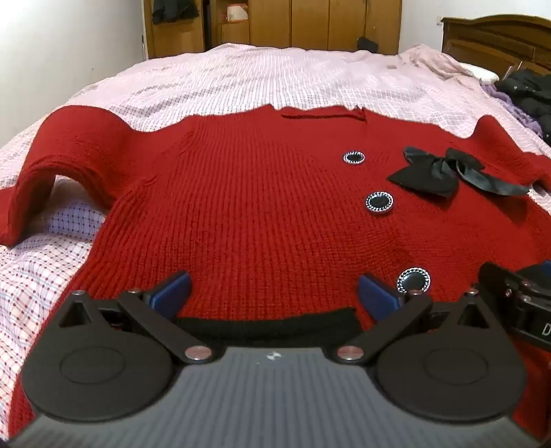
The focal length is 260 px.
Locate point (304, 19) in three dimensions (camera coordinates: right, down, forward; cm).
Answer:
(29.7, -206.8, 209.9)

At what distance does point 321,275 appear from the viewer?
0.151m

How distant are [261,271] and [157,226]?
0.089 meters

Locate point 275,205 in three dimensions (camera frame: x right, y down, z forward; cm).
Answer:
(-0.1, -1.0, 20.1)

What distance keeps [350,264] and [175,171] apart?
0.591 ft

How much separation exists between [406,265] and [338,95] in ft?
1.281

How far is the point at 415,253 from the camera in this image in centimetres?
15.4

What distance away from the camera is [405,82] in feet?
1.913

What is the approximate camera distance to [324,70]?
0.622 meters

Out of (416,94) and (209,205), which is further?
(416,94)

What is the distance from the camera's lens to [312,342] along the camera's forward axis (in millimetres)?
109

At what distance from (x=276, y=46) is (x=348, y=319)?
2.887 m

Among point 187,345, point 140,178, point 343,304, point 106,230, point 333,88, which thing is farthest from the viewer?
point 333,88

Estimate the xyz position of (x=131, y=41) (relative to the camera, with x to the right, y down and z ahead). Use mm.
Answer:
(-1785, -2176, 2252)

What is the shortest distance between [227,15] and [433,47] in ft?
7.178

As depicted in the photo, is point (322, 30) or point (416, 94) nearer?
point (416, 94)

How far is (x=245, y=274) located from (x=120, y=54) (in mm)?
3293

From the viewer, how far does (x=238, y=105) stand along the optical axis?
397 mm

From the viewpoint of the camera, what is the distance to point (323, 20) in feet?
6.882

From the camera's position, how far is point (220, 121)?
1.079 ft

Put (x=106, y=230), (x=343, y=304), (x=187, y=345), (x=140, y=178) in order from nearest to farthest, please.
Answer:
(x=187, y=345), (x=343, y=304), (x=106, y=230), (x=140, y=178)

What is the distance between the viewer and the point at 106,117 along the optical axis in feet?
0.759
